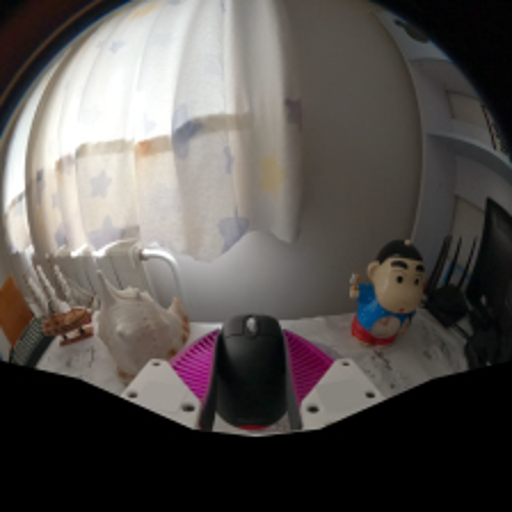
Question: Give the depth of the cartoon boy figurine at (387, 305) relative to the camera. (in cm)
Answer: 28.8 centimeters

